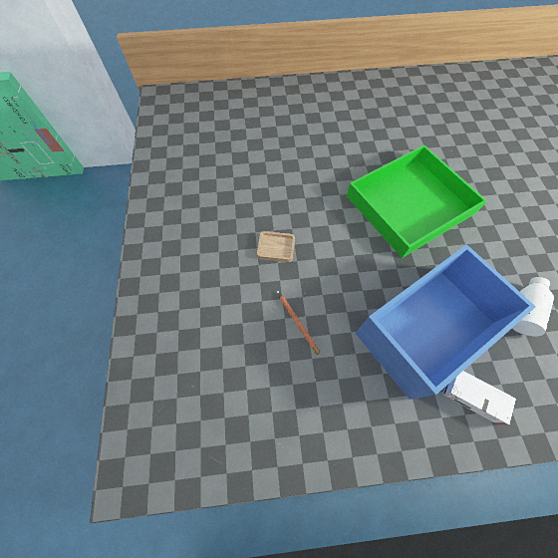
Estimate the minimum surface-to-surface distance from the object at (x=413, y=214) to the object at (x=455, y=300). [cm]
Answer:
6.3
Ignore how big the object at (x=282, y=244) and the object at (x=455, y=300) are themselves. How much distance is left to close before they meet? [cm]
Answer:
19.5
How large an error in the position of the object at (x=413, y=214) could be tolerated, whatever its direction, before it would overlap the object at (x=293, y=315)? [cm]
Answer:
26.1
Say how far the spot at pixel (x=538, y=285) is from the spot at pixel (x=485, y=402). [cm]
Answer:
25.3
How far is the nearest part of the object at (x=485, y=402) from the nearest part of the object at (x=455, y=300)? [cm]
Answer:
0.8
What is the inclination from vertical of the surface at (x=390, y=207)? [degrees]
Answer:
90
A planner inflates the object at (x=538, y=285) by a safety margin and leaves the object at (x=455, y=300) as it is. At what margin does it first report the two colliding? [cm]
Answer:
1.4
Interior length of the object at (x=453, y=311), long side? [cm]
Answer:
21.9
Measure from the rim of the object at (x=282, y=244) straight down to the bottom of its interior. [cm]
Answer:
0.8
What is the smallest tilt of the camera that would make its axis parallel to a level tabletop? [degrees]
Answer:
65
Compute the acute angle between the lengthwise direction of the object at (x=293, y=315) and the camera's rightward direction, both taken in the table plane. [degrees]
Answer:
58
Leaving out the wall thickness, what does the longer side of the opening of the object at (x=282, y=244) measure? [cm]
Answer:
6.7
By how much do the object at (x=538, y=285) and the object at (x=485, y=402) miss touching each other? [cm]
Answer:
13.5
